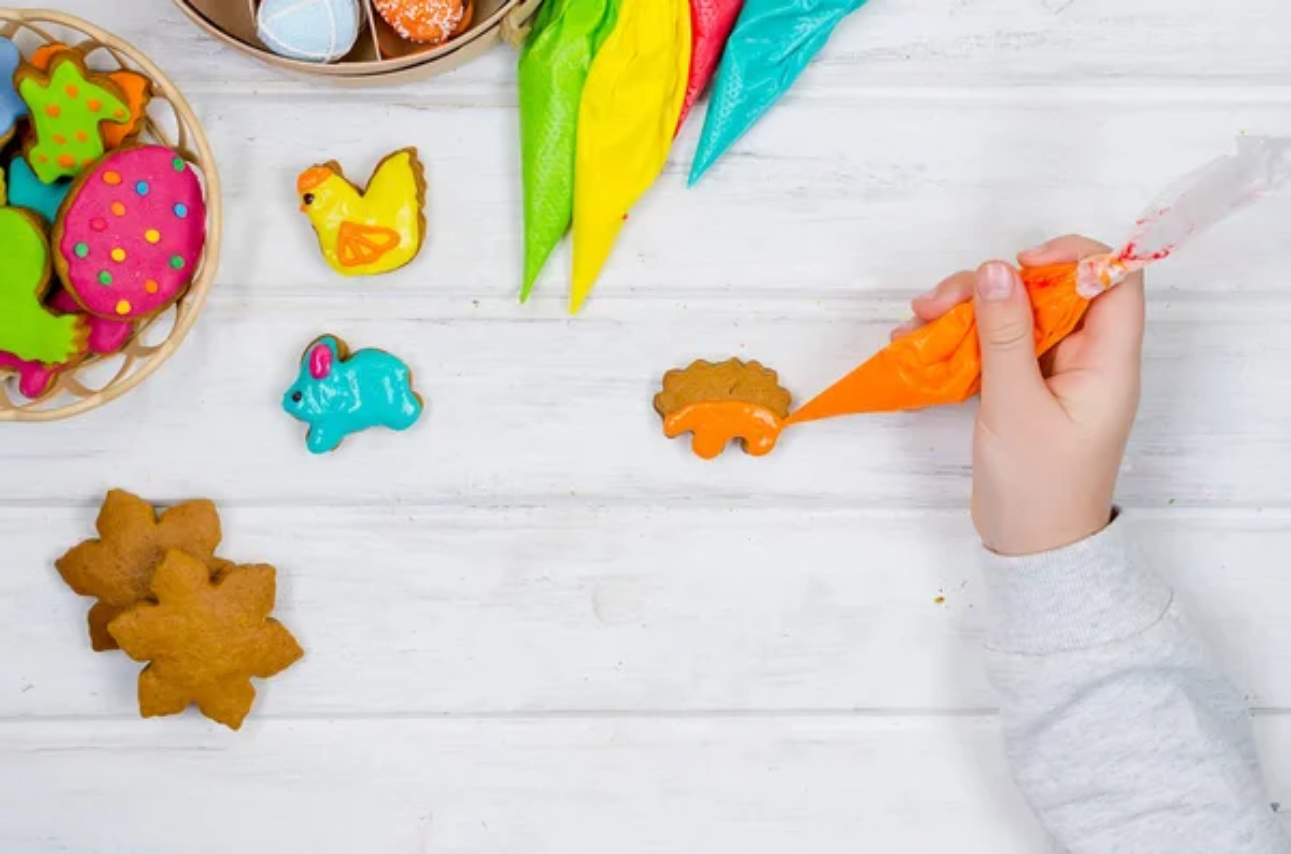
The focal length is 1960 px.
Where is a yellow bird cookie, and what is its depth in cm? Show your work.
Location: (369, 214)
Edge pixels: (310, 220), (424, 207)
Apparent span = √((424 − 310)² + (220 − 207)²) = 115 px
Physical span ≈ 4.9 cm
Distance = focal length × physical span ÷ apparent span = 1960 × 4.9 ÷ 115 = 83.5 cm
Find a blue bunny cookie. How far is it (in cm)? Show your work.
Location: (349, 394)
Edge pixels: (282, 396), (420, 396)
Apparent span = 420 − 282 = 138 px
Physical span ≈ 5.9 cm
Distance = focal length × physical span ÷ apparent span = 1960 × 5.9 ÷ 138 = 83.8 cm
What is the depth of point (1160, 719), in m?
0.776
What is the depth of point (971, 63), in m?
0.864
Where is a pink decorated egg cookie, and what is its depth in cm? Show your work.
Location: (132, 233)
Edge pixels: (97, 315), (168, 149)
Apparent span = √((168 − 97)² + (315 − 149)²) = 181 px
Physical span ≈ 7.4 cm
Distance = focal length × physical span ÷ apparent span = 1960 × 7.4 ÷ 181 = 80.1 cm
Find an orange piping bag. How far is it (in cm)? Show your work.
Location: (945, 356)
Edge pixels: (786, 424), (1079, 293)
Apparent span = √((1079 − 786)² + (424 − 293)²) = 321 px
Physical span ≈ 13.2 cm
Distance = focal length × physical span ÷ apparent span = 1960 × 13.2 ÷ 321 = 80.6 cm
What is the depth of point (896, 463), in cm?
86.6
